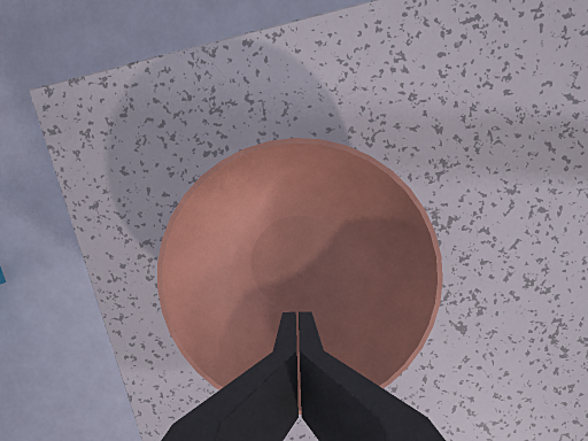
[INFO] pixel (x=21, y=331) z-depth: 48in.
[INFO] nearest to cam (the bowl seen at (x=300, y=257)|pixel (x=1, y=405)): The bowl seen at (x=300, y=257).
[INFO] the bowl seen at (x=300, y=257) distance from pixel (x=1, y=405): 64in.
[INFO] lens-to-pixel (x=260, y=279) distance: 10in.
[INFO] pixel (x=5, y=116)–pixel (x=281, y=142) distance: 54in.
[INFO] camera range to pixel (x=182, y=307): 8in.
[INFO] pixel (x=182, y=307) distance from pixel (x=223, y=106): 5in.
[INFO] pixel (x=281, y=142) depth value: 7in.
